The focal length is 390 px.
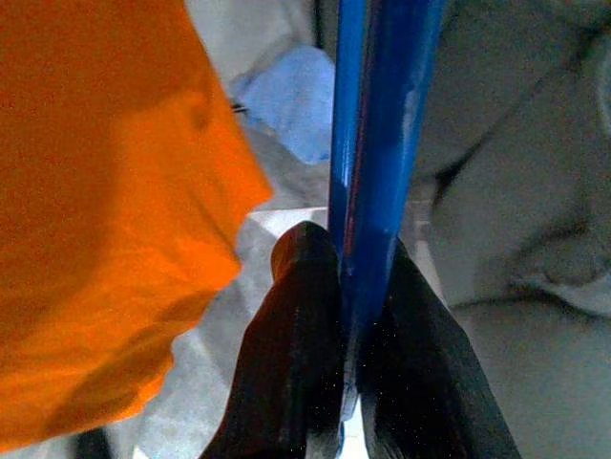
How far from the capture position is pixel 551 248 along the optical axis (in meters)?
0.399

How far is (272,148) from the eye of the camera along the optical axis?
0.855 metres

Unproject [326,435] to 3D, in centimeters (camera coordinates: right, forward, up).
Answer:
(0.3, 6.1, -3.4)

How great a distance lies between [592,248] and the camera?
1.097ft

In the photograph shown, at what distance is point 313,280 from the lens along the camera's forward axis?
0.232ft

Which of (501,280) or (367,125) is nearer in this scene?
(367,125)

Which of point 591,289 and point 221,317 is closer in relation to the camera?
point 591,289

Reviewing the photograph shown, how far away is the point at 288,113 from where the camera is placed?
81.6 cm

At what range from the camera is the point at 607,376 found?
0.339 metres

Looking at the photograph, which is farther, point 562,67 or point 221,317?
point 221,317

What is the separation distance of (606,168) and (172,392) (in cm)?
72.9

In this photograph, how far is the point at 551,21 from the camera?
0.362 m

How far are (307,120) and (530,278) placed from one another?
21.05 inches

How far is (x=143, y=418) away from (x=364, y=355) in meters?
0.772

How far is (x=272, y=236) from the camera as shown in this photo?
803 mm

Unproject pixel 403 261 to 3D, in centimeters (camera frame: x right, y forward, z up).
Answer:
(1.9, 7.4, -0.8)

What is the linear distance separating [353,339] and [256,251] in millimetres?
737

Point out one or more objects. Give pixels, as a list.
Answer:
- glossy blue plastic hanger [377, 143]
